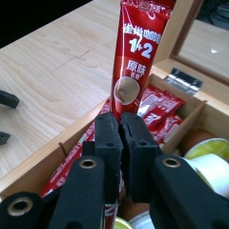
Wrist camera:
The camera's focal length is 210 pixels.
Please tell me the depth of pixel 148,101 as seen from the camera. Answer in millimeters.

248 millimeters.

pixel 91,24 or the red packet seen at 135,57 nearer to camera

The red packet seen at 135,57.

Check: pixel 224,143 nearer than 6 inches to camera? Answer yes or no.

No.

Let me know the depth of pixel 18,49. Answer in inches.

16.7 inches.

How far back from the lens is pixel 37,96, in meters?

0.340 meters.

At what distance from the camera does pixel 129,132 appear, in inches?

3.5 inches.

